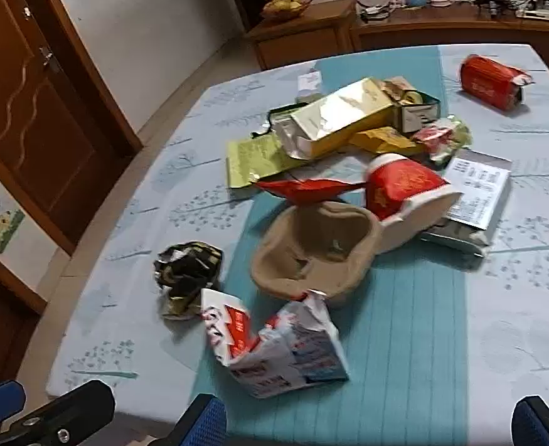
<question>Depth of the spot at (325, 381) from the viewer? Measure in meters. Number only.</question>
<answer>0.280</answer>
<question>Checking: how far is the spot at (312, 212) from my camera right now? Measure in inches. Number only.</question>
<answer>14.7</answer>
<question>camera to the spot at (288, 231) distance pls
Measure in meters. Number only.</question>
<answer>0.373</answer>
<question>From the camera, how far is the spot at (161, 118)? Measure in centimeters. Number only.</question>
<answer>269.4</answer>
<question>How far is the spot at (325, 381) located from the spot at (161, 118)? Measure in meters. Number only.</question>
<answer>2.721</answer>
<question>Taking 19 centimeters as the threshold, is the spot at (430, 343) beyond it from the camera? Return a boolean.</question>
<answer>True</answer>
